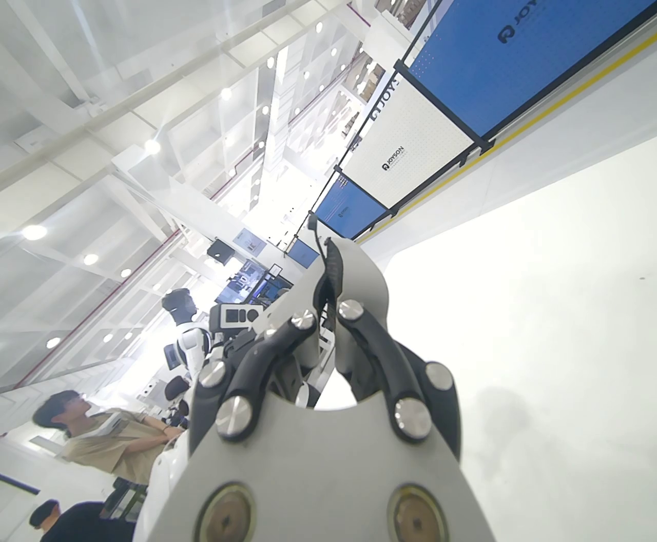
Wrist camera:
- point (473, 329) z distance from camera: 36.5 cm
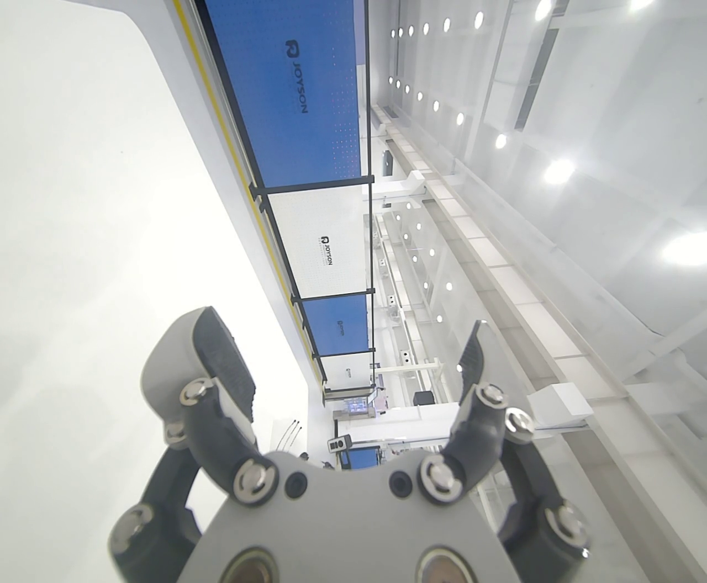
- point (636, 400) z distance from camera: 265.3 cm
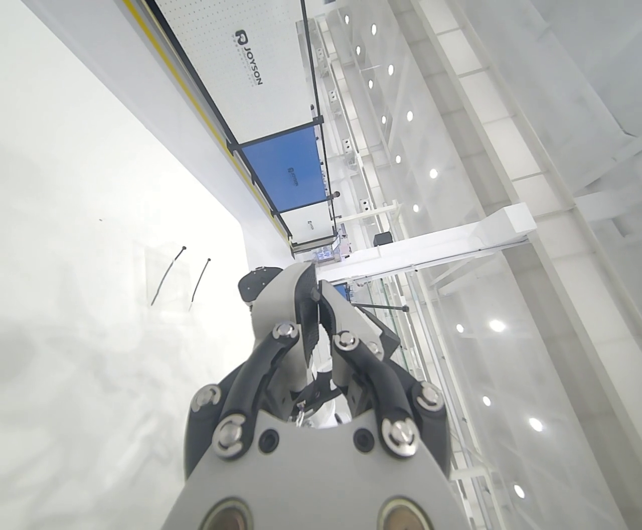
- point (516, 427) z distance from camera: 327.5 cm
